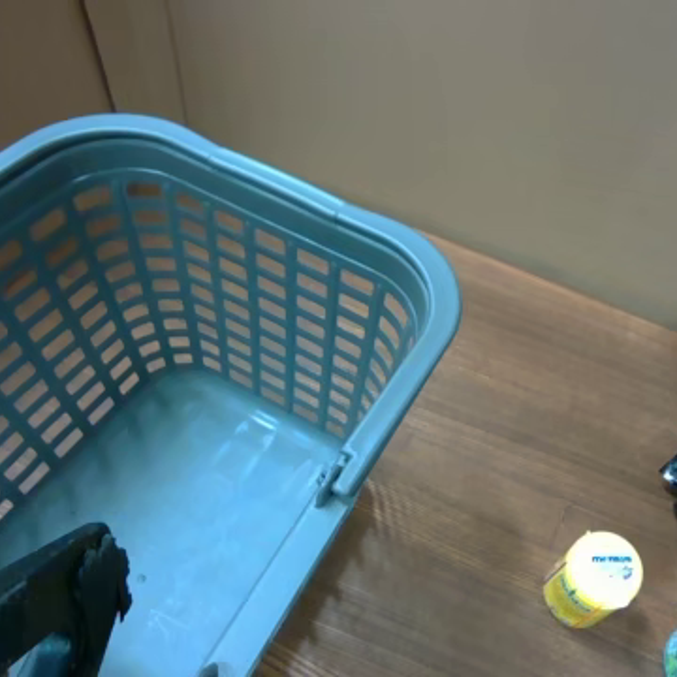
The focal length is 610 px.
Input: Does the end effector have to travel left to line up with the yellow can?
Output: No.
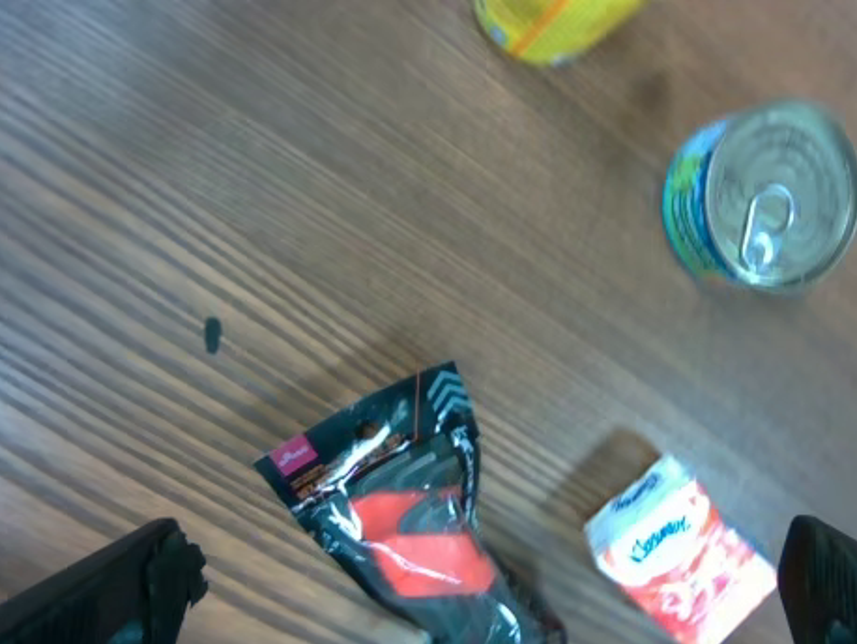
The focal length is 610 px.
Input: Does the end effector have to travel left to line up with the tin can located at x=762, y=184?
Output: No.
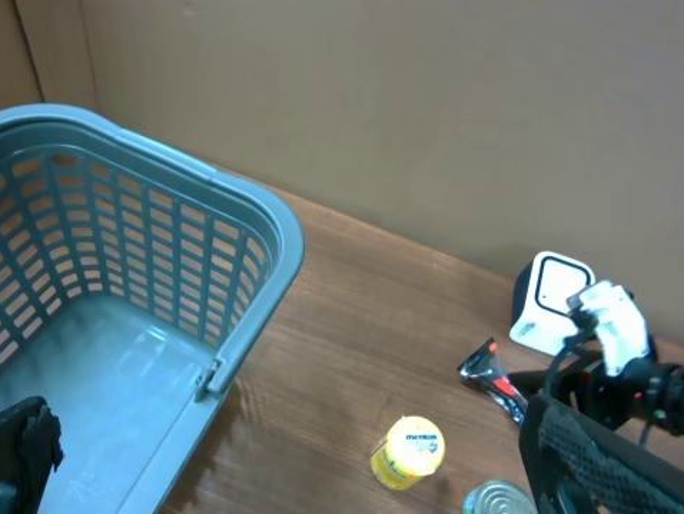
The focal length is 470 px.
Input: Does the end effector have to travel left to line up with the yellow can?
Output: No.
